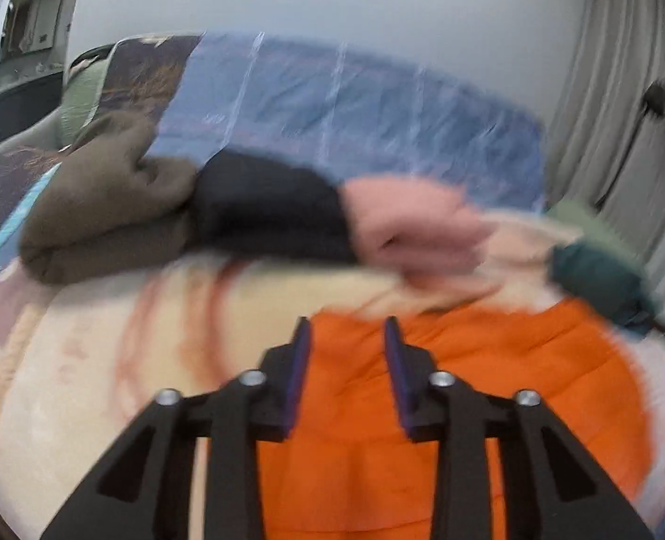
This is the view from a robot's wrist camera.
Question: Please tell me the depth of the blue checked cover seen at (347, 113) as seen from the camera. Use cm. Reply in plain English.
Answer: The depth is 84.6 cm.

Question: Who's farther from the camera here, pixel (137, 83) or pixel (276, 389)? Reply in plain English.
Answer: Pixel (137, 83) is further away.

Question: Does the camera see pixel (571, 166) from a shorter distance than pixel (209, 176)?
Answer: No

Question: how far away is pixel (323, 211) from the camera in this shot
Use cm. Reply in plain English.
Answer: It's roughly 34.3 cm from the lens.

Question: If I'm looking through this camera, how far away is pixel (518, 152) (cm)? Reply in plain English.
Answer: Roughly 96.4 cm from the viewpoint.

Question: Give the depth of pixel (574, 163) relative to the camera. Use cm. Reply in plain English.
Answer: 103.3 cm.

